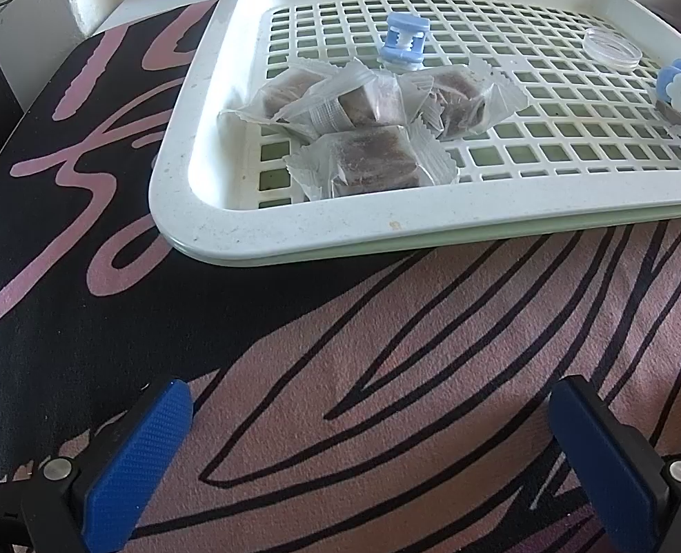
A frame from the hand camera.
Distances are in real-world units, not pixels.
* **est. distance the point at x=326, y=232 to the point at x=350, y=101:** 49 mm
* **distance from camera to the point at x=356, y=307:** 131 mm
* **closer: the point at x=300, y=9 or the point at x=350, y=101:** the point at x=350, y=101
* **farther of the point at x=374, y=479 and the point at x=85, y=237:** the point at x=85, y=237
* **line length the point at x=85, y=237 to the point at x=251, y=337:** 90 mm
* **the point at x=251, y=337 vs the point at x=326, y=232 farther:** the point at x=251, y=337
* **straight-line distance the point at x=356, y=307 to the point at x=300, y=9:** 222 mm
